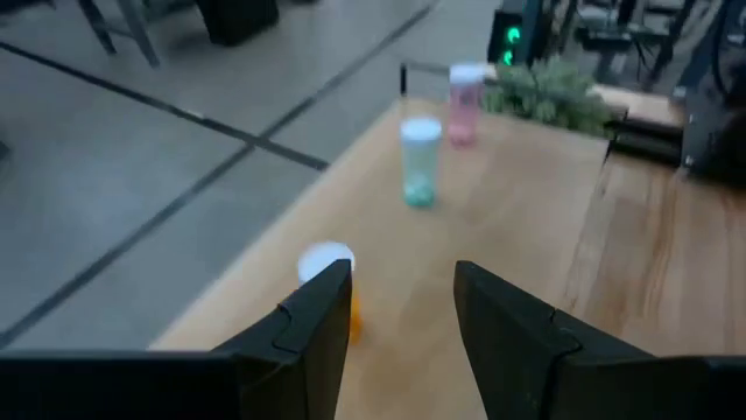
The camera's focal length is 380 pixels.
[INFO] end effector to the orange bottle located at <319, 257> axial: 6.4 cm
